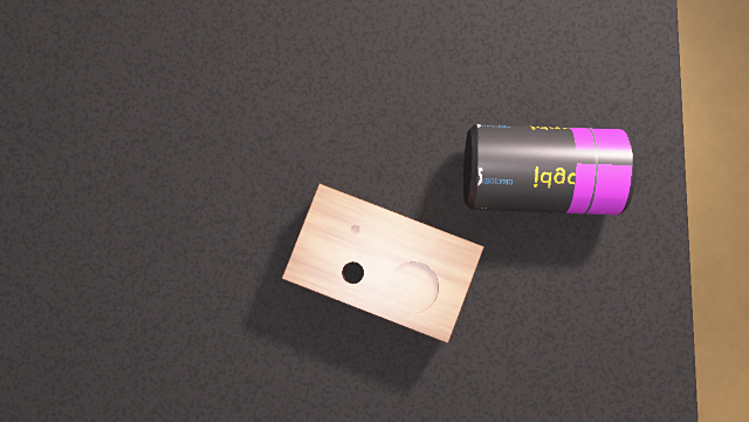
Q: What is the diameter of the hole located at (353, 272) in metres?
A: 0.017
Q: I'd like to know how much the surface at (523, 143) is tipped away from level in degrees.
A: 27
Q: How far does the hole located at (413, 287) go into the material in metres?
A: 0.004
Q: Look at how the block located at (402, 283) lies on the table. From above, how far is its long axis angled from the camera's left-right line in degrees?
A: 21
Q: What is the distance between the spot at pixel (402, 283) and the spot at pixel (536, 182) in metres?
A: 0.126
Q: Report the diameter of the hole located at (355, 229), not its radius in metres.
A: 0.007
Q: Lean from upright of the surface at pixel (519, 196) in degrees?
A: 42
